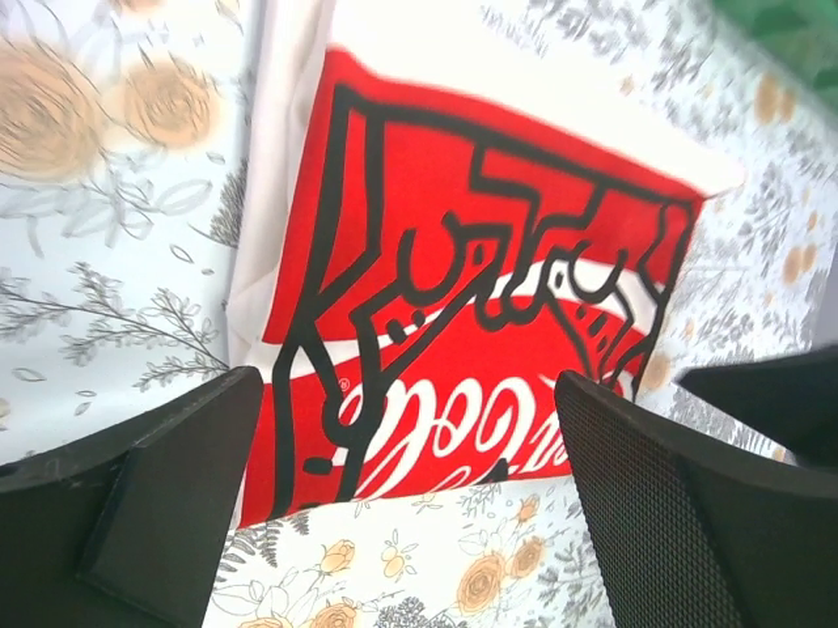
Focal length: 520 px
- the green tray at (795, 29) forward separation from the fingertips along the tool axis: 286 mm
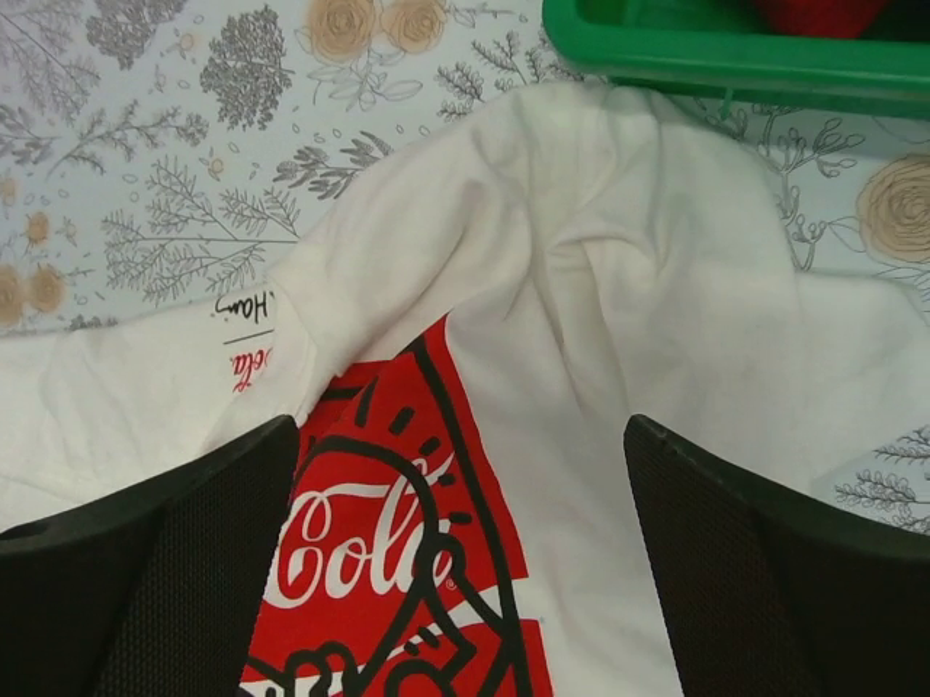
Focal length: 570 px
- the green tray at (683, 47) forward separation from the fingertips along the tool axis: 100 mm
